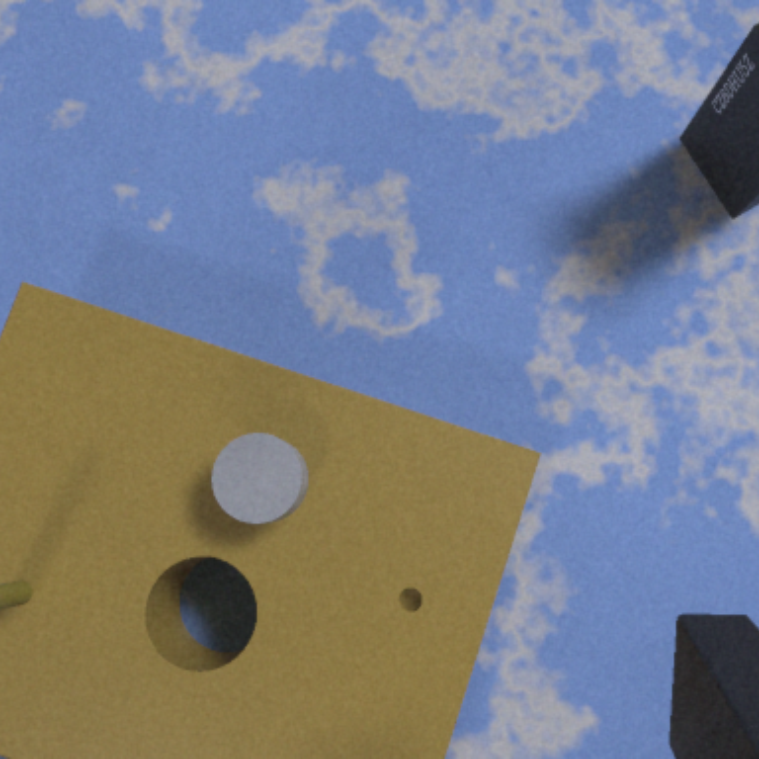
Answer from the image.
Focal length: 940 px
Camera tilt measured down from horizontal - 81°
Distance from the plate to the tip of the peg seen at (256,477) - 1.0 cm
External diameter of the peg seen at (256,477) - 1.6 cm
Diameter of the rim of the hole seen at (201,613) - 2.1 cm
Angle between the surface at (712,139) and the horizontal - 90°
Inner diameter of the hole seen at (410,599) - 0.4 cm
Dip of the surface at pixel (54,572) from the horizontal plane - 0°
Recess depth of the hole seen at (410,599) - 0.3 cm
